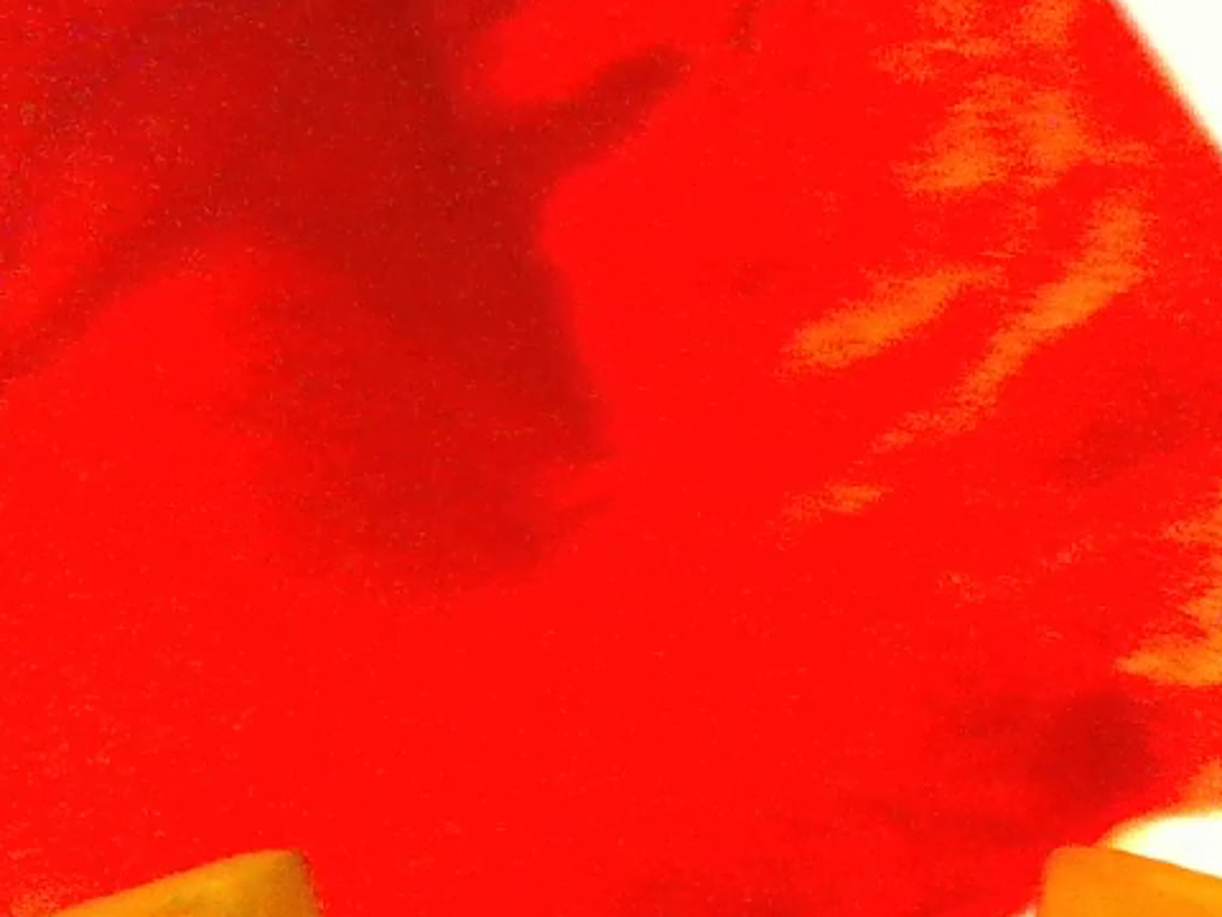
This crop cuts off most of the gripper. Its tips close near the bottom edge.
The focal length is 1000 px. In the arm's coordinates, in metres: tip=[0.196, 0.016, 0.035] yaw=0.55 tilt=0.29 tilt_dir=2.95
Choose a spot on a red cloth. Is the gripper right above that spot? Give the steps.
Red cloth: at (663, 439)
Going straight down, the gripper lands at: (723, 771)
Gap right in the image: about -0.006 m
Gap up in the image: about 0.039 m
Image right, in the arm's axes = (cos(yaw), sin(yaw)) = (cos(0.55), sin(0.55)) = (0.853, 0.523)
Image up, in the arm's axes = (-sin(yaw), cos(yaw)) = (-0.523, 0.853)
Move = gap right * image right + gap up * image up = -0.006 * (0.853, 0.523) + 0.039 * (-0.523, 0.853) = (-0.026, 0.030) m
Goal = tip + move = (0.196, 0.016) + (-0.026, 0.030) = (0.170, 0.046) m
Distance to move = sqrt((-0.026)^2 + 0.030^2) = 0.040 m
Lined up (within 0.02 m)? 0.040 >= 0.02, so no
